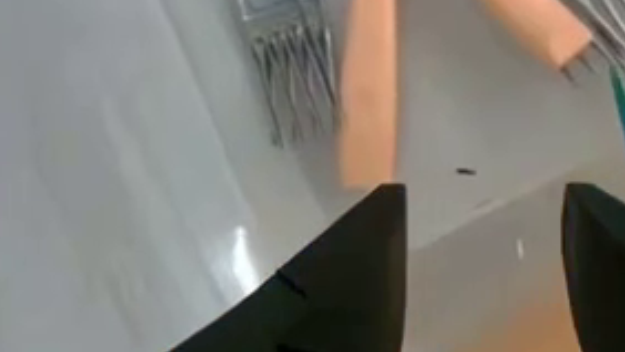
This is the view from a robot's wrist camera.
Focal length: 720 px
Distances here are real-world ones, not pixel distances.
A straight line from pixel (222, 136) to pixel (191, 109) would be 0.015 m long.
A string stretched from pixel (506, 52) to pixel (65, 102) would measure 0.156 m.
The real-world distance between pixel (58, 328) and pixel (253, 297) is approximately 0.213 m.
